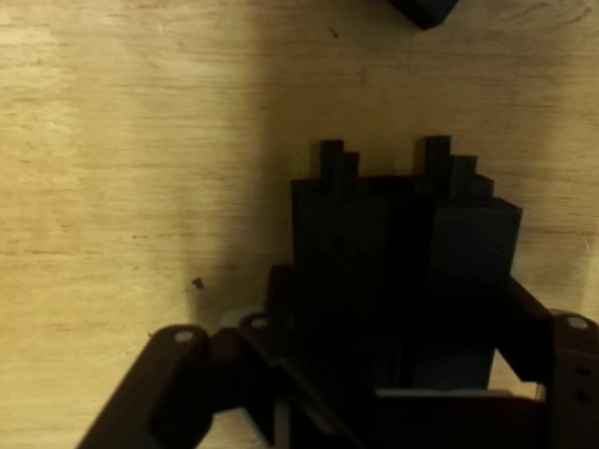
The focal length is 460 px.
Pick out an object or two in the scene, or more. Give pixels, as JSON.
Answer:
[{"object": "grooved black bar", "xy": [427, 11]}]

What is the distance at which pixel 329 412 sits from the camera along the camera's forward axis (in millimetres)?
82

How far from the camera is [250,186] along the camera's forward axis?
0.154m

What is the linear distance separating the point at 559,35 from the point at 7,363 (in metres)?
0.222

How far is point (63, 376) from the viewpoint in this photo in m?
0.174

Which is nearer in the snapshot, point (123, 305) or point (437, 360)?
point (437, 360)

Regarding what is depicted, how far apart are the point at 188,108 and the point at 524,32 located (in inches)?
4.25

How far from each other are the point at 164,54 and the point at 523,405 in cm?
13.3

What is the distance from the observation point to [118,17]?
0.137 m

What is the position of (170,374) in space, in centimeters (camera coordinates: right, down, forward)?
(-2.7, 3.2, 9.7)

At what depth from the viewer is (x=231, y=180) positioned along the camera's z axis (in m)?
0.154

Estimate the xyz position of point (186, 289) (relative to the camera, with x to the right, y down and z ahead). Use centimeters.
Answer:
(-4.1, 2.3, 16.5)

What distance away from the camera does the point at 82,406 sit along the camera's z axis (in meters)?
0.178

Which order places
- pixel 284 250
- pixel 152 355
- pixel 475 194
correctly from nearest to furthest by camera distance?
1. pixel 152 355
2. pixel 475 194
3. pixel 284 250

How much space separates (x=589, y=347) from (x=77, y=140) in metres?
0.154

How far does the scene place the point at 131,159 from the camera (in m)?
0.150

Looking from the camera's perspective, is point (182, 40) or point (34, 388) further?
point (34, 388)

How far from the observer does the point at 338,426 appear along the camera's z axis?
0.261 feet
